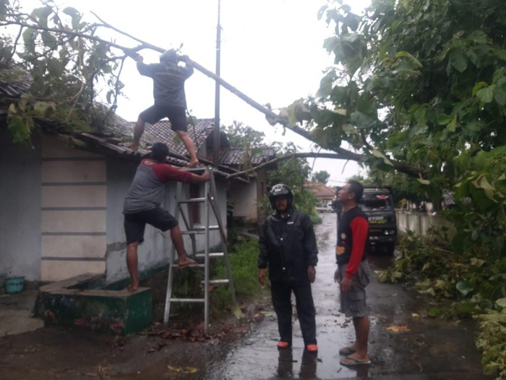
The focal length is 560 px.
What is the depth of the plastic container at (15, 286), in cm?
811.7
